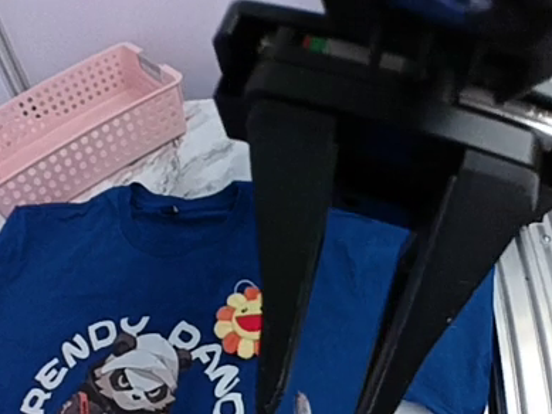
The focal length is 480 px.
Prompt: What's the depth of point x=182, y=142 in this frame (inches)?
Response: 25 inches

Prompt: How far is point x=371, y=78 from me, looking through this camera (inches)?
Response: 4 inches

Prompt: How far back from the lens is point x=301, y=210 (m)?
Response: 0.11 metres

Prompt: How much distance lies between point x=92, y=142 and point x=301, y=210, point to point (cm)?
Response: 52 centimetres

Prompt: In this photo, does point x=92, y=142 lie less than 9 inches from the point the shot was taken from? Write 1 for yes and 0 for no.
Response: 0

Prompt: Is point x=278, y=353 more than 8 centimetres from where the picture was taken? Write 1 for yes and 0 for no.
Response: 1

